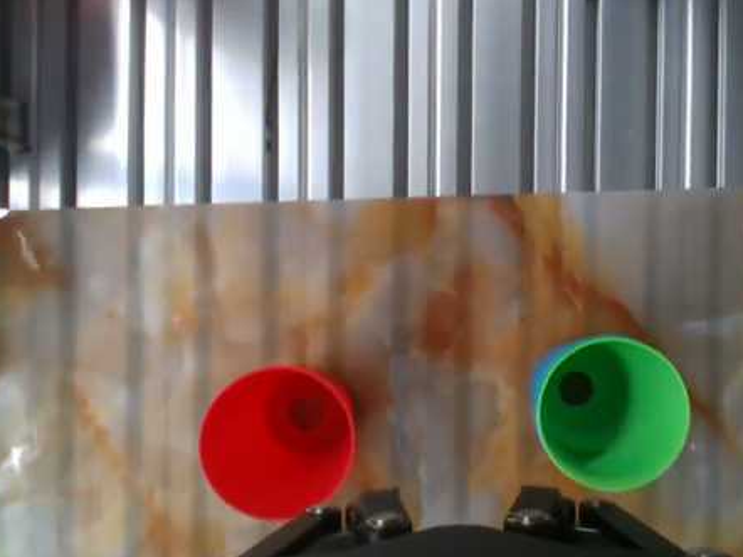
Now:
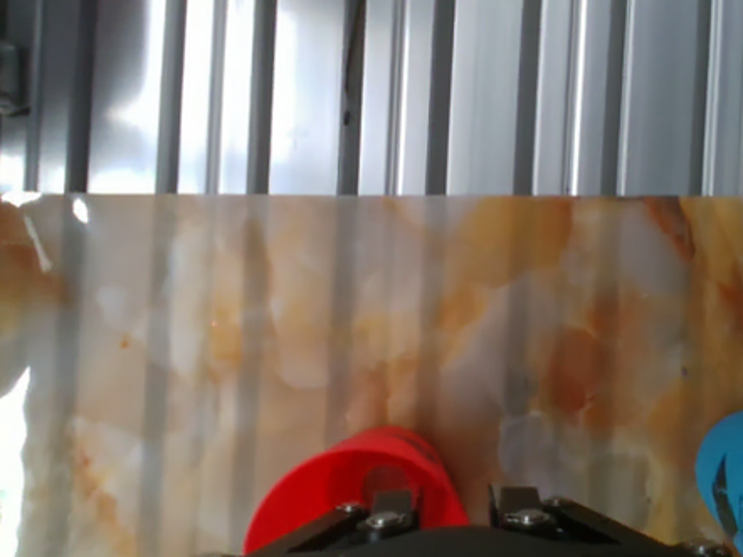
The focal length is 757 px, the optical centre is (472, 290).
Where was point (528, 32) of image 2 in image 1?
[398, 78]
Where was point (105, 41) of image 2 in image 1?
[85, 94]
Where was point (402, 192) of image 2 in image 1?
[311, 198]
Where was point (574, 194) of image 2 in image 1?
[437, 195]
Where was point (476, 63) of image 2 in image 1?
[361, 101]
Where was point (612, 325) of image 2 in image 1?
[468, 289]
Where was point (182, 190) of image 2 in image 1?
[147, 203]
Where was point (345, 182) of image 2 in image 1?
[268, 193]
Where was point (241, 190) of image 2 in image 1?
[191, 201]
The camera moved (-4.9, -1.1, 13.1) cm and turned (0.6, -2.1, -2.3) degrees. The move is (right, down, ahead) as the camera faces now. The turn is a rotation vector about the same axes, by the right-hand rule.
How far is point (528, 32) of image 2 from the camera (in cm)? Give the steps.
Same point in image 1: (398, 78)
Lens distortion: small
With the camera's turn undone = (398, 78) rotated by (-0.6, 2.1, 2.3) degrees = (434, 85)
Shift in x = 434 − 528 = -94 px
Pixels from centre = 434 − 472 = -38 px
Depth = (focal length × move right − pixels from centre × move ahead) ÷ shift = (757 × (-4.9) − (-38) × 13.1) ÷ (-94) = (-3709.3 − (-497.8)) ÷ (-94) = -3211.5 ÷ (-94) = 34.2 cm
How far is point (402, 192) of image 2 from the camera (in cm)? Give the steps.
Same point in image 1: (311, 198)
Lens distortion: small
With the camera's turn undone = (311, 198) rotated by (-0.6, 2.1, 2.3) degrees = (344, 201)
Shift in x = 344 − 402 = -58 px
Pixels from centre = 344 − 472 = -128 px
Depth = (focal length × move right − pixels from centre × move ahead) ÷ shift = (757 × (-4.9) − (-128) × 13.1) ÷ (-58) = (-3709.3 − (-1676.8)) ÷ (-58) = -2032.5 ÷ (-58) = 35.0 cm
